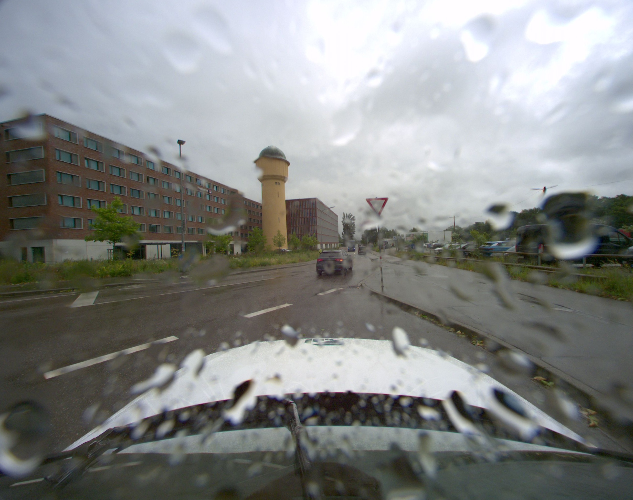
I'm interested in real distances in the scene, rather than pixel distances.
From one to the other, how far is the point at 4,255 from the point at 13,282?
113 feet

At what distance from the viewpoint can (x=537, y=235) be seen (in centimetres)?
1272

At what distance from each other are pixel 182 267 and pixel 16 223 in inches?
1460

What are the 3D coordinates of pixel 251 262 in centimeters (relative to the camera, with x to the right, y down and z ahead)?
(-580, 115, 1971)

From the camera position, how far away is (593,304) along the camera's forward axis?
190 inches

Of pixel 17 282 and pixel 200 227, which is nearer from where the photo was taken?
pixel 17 282

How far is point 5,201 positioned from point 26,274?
35341 millimetres

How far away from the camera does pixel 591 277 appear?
21.0 feet

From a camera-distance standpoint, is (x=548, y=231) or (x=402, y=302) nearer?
(x=402, y=302)

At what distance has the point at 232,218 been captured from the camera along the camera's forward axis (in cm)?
7210

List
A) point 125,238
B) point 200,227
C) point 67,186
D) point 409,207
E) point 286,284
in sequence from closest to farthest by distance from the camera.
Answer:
point 409,207 → point 286,284 → point 125,238 → point 67,186 → point 200,227

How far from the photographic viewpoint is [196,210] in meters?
57.1

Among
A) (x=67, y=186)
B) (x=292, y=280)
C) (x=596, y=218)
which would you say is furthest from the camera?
(x=67, y=186)

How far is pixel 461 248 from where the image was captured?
2401cm

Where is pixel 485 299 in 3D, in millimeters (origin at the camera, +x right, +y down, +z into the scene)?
(3994, 1212, 5756)

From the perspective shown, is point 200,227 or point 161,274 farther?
point 200,227

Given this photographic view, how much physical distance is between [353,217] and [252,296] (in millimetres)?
4533

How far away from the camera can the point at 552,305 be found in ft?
16.1

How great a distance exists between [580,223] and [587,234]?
2.08 feet

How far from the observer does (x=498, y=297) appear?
5786 mm

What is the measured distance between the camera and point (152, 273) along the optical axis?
1519 cm

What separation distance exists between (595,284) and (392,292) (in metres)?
4.92

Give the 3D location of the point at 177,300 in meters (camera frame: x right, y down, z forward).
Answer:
(-4.31, 1.54, 7.12)
